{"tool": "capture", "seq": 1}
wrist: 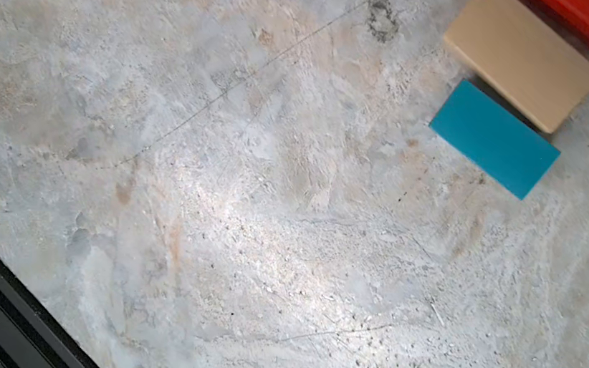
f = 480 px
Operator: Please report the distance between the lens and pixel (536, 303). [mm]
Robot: approximately 230 millimeters
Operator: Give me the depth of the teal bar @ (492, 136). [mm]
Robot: approximately 207 millimeters
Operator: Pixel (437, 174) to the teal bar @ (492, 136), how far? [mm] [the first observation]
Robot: approximately 37 millimeters
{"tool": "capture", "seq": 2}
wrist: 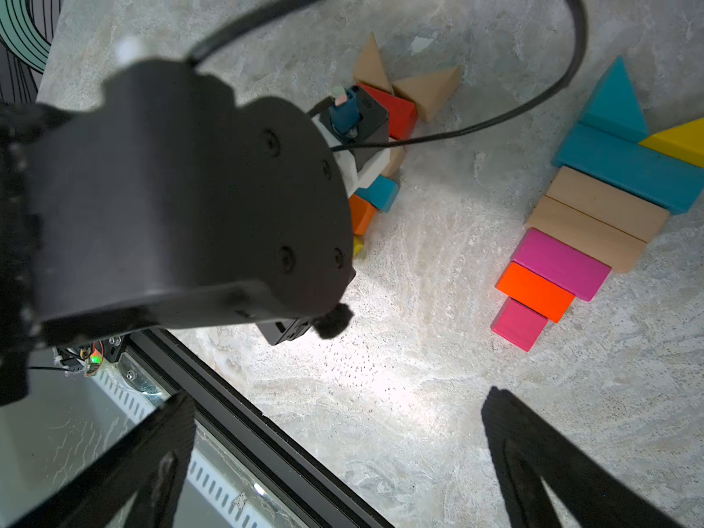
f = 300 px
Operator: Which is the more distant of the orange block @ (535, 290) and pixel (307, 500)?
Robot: pixel (307, 500)
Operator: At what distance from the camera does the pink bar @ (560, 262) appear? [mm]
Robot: approximately 244 millimeters
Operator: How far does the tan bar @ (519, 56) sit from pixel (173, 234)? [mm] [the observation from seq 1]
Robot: approximately 196 millimeters
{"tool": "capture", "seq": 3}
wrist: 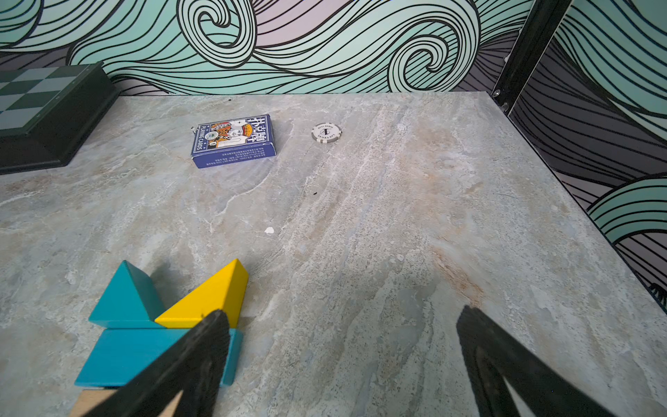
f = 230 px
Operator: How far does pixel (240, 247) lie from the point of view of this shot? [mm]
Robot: approximately 214 millimeters
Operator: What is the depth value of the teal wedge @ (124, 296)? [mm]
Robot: approximately 158 millimeters
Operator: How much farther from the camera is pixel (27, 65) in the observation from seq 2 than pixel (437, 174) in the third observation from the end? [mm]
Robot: 174 millimeters
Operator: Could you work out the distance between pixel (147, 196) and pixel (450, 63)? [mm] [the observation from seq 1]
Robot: approximately 178 millimeters
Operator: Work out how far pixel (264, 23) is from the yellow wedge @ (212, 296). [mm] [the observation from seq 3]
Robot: approximately 366 millimeters
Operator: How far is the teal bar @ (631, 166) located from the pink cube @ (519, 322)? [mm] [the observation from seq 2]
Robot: approximately 133 millimeters
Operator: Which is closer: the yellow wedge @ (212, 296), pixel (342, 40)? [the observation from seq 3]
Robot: the yellow wedge @ (212, 296)
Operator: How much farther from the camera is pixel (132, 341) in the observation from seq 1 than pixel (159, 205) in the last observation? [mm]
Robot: 49 millimeters
